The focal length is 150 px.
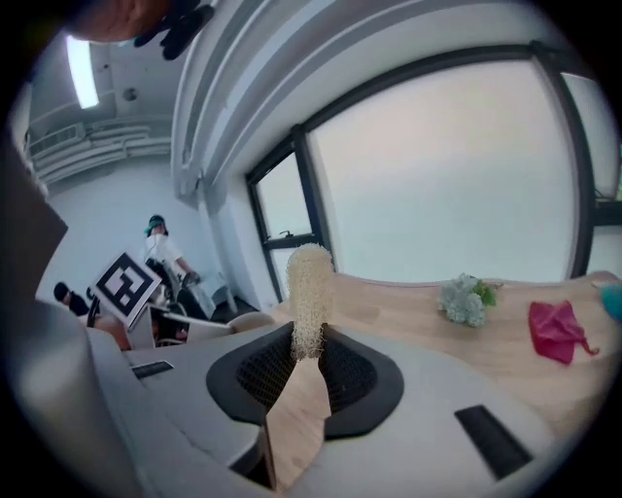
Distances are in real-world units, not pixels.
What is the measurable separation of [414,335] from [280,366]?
0.338 meters

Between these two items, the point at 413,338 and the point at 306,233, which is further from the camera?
the point at 306,233

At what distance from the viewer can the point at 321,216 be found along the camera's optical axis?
3.391ft

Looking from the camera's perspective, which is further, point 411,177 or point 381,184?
point 381,184

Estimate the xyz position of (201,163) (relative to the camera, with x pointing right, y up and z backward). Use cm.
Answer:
(-119.3, 90.9, -124.4)

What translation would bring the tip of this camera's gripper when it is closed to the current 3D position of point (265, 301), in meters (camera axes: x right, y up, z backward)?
(-0.546, -0.599, -1.569)

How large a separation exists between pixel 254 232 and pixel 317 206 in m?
0.943

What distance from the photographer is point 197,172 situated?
1364 millimetres

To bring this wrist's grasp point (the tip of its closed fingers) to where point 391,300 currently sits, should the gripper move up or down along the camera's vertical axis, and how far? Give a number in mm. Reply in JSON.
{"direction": "down", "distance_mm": 115}

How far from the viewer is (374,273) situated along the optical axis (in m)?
0.943

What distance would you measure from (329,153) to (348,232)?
0.575m

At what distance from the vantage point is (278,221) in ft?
4.908

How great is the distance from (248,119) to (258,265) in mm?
1431

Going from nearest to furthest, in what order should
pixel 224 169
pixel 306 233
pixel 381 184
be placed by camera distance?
1. pixel 381 184
2. pixel 306 233
3. pixel 224 169

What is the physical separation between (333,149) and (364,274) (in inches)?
35.48

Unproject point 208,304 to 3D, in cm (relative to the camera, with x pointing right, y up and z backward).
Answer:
(-110.4, -61.8, -132.3)

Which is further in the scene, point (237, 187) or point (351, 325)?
point (237, 187)

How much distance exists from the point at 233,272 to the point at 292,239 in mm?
1257

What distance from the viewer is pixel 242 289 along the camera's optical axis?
1944mm

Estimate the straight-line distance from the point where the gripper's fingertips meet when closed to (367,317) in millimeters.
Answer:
348

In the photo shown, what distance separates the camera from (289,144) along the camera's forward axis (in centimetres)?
102.1

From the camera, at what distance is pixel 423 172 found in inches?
23.20

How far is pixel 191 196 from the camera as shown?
1.796 metres

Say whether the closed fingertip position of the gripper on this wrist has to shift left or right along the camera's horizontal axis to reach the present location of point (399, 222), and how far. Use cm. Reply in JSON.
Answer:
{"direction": "right", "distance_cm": 50.6}

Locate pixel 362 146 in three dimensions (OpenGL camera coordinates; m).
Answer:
(0.305, 0.608, -0.753)

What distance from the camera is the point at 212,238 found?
1.822 meters

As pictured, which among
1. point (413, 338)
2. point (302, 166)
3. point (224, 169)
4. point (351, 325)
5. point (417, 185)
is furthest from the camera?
point (224, 169)
